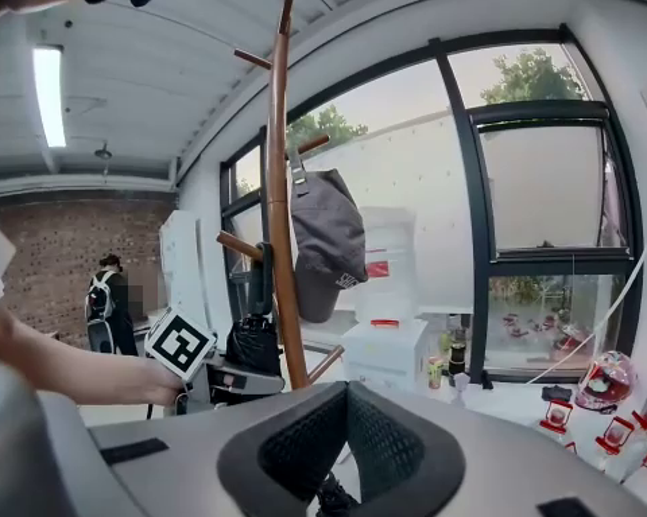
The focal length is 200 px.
distance camera pixel [204, 300]
(in meters) A rough figure will do. -> 2.3 m
Camera-to-brown wooden coat stand near [278, 214] range (meters)? A rough figure will do. -> 0.3 m
Of pixel [357, 115] and pixel [185, 261], which has the smaller depth? -> pixel [357, 115]
Could you check which is nearer to the camera, pixel [464, 273] or pixel [233, 286]? -> pixel [464, 273]
